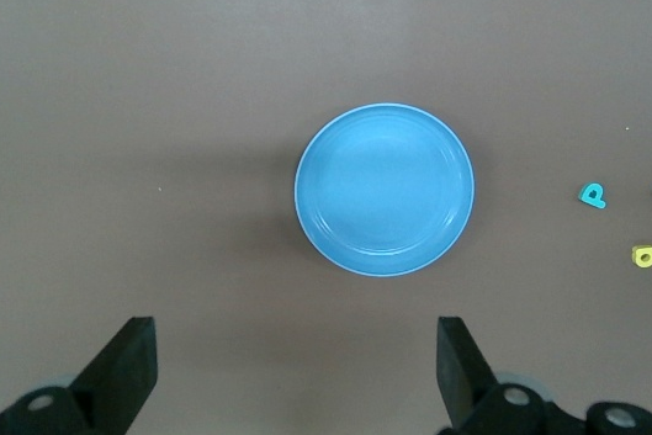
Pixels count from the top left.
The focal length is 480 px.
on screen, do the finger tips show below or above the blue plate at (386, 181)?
Below.

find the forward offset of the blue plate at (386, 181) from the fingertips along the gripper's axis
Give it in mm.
Approx. 375 mm.

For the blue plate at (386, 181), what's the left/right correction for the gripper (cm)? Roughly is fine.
8 cm to the right.

